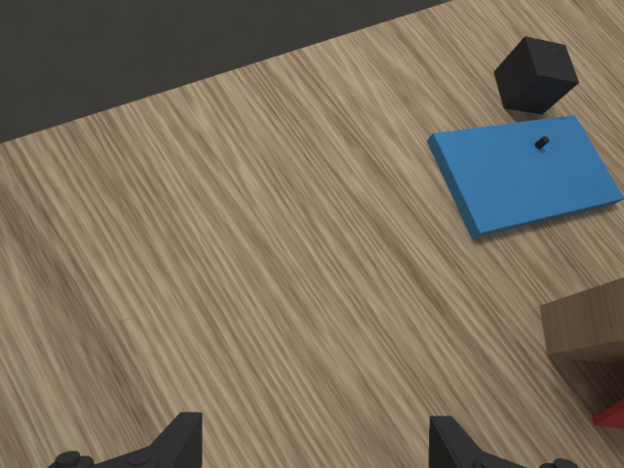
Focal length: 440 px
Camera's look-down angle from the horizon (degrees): 62
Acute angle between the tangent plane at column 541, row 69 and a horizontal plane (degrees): 1
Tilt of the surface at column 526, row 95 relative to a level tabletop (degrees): 90
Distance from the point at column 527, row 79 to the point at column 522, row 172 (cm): 8
